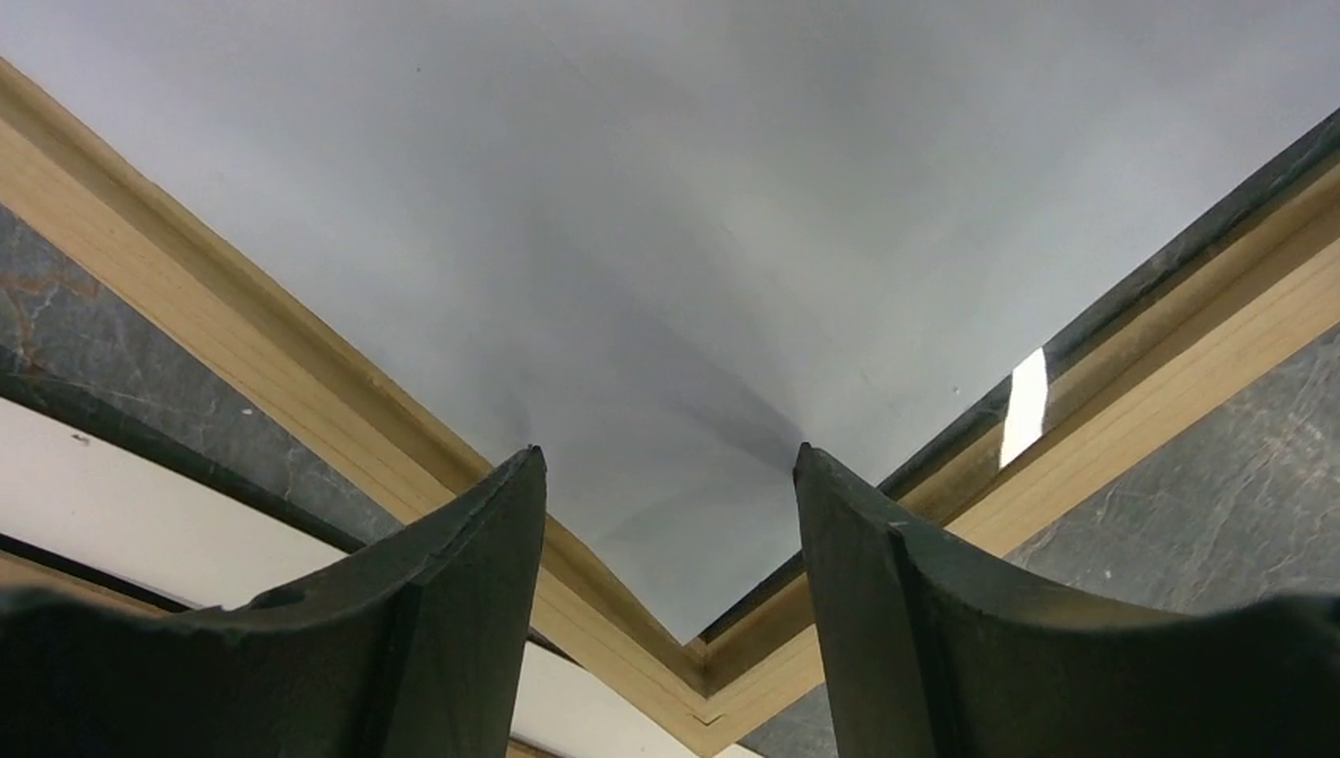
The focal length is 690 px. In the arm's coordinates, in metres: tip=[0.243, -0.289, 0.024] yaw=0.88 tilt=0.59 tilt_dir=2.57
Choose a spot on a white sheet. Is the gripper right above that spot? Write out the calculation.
White sheet: at (696, 229)
Spot straight below the gripper: (676, 446)
Gap right in the picture: about 0.004 m
Gap up in the picture: about 0.050 m
Picture right, in the arm's axes = (cos(yaw), sin(yaw)) = (cos(0.88), sin(0.88)) = (0.637, 0.771)
Picture up, in the arm's axes = (-sin(yaw), cos(yaw)) = (-0.771, 0.637)
Move = gap right * picture right + gap up * picture up = 0.004 * (0.637, 0.771) + 0.050 * (-0.771, 0.637) = (-0.036, 0.035) m
Goal = tip + move = (0.243, -0.289) + (-0.036, 0.035) = (0.207, -0.254) m
Length of the move = sqrt((-0.036)^2 + 0.035^2) = 0.050 m
Lined up (within 0.02 m)? 0.050 >= 0.02, so no
